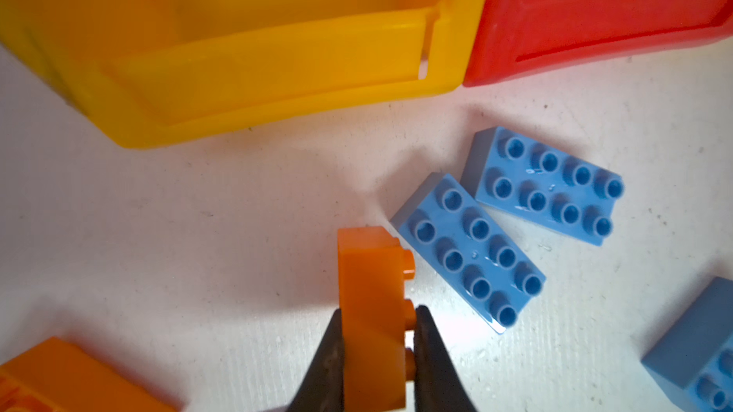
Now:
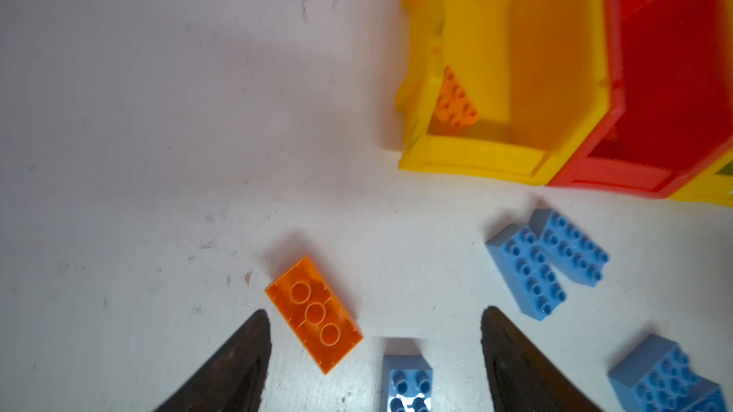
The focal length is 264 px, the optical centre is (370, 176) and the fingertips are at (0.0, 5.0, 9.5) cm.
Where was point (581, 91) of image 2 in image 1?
out of view
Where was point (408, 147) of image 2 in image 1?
[76, 103]
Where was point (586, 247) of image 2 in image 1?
[576, 180]
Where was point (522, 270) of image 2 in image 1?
[445, 263]
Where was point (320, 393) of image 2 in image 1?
out of view
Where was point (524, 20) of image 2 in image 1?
out of view
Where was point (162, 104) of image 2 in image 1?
out of view
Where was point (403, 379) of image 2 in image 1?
out of view
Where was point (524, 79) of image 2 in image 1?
out of view
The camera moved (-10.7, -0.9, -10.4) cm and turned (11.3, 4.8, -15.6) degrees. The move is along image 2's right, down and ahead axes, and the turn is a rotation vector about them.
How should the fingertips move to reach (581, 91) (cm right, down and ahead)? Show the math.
Same point in image 1: out of view, so can't triangulate
Depth: about 17.5 cm
Right of the camera: about 14.0 cm
Down from the camera: about -5.3 cm
Offset = (right, down, depth) - fingertips = (14.0, -5.3, 17.5) - (0.0, 5.0, 9.5) = (14.0, -10.3, 8.0) cm
Between the fingers? no
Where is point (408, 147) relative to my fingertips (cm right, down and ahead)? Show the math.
Same point in image 1: (76, 103)
Lens distortion: small
Without the rotation = (76, 103) rotated by (-11.3, -4.8, 15.6) degrees = (70, 71)
Disparity in x = 70 - 408 = -338 px
Pixels from centre = 70 - 370 = -300 px
Depth = (focal length * move right - pixels from centre * move ahead) / disparity = (264 * (-10.7) - (-300) * (-10.4)) / (-338) = (-2824.8 - 3120) / (-338) = -5944.8 / (-338) = 17.6 cm
Right of the camera = (x - centre x) * depth / focal length = (408 - 370) * 17.6 / 264 = 2.5 cm
Down from the camera = (y - centre y) * depth / focal length = (147 - 176) * 17.6 / 264 = -1.9 cm
Offset = (right, down, depth) - fingertips = (2.5, -1.9, 17.6) - (0.0, 5.0, 9.5) = (2.5, -6.9, 8.1) cm
Between the fingers? no
